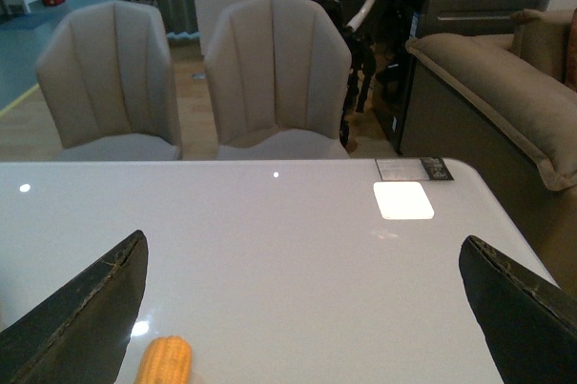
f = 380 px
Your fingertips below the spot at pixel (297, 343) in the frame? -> Nope
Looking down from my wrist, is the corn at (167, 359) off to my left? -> Yep
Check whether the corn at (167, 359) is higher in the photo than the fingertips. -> Nope
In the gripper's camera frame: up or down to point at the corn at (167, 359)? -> Down
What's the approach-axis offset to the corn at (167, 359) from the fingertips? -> 15.0 cm
